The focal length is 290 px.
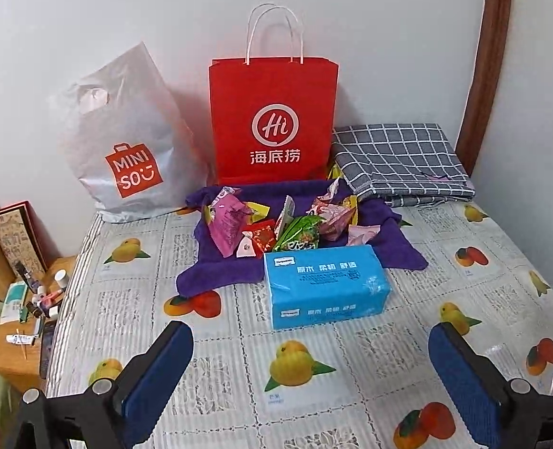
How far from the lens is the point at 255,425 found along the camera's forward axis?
262mm

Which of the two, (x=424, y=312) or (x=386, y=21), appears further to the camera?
(x=386, y=21)

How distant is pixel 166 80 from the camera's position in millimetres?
530

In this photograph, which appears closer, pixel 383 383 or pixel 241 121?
pixel 383 383

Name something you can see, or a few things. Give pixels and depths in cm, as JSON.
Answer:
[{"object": "snack packets", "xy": [280, 227], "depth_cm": 43.2}, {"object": "purple towel", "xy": [391, 252], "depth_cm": 43.7}, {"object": "blue tissue pack", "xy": [327, 285], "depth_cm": 34.7}]

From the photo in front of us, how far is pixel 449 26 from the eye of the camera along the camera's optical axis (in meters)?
0.518

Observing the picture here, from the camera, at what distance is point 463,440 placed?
8.56 inches

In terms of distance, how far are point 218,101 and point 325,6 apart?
0.313 meters

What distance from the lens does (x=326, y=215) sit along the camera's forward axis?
0.471 meters

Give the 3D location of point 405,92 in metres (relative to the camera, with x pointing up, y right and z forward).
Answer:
(0.339, 0.311, 0.630)

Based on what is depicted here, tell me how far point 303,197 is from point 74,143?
46.2 centimetres

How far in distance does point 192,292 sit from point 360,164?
406mm

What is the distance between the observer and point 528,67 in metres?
0.444

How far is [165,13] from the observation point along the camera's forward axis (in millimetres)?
441

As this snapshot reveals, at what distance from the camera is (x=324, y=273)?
0.363 metres

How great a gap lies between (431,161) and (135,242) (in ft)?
2.241

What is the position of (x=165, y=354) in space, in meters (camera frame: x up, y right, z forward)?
(-0.043, -0.039, 0.088)
